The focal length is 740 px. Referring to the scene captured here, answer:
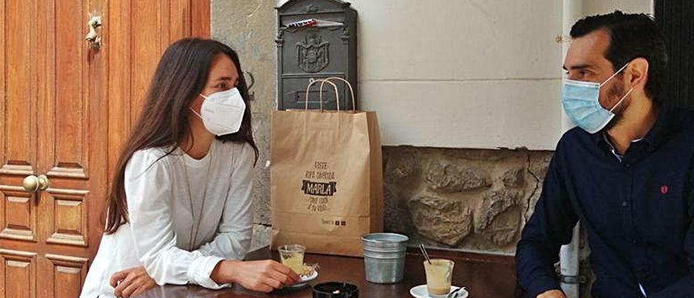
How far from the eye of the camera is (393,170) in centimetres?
233

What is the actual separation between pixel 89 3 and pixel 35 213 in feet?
2.77

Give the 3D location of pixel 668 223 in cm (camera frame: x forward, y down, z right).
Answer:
(170, 17, 74)

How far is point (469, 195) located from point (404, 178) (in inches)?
8.2

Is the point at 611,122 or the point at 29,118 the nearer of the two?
the point at 611,122

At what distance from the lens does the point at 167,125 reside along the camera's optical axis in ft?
6.53

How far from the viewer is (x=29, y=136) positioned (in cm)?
292

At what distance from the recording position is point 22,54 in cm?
292

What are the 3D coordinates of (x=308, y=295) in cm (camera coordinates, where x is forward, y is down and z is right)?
(172, 34, -9)

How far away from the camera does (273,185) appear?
7.19ft

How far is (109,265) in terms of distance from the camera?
203 centimetres

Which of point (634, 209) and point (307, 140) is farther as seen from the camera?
point (307, 140)

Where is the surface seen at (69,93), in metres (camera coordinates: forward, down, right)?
(2.84, -0.21, -1.06)

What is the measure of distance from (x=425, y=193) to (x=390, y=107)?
287 millimetres

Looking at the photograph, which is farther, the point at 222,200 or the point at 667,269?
the point at 222,200

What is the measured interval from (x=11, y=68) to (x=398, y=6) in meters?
1.63

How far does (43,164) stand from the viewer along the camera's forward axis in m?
2.90

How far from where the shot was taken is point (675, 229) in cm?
169

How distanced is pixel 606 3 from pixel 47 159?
2101 mm

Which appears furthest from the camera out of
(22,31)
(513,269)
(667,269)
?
(22,31)

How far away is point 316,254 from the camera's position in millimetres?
2159

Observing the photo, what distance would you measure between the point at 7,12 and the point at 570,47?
2205 mm

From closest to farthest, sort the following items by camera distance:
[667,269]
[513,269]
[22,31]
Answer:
[667,269] < [513,269] < [22,31]
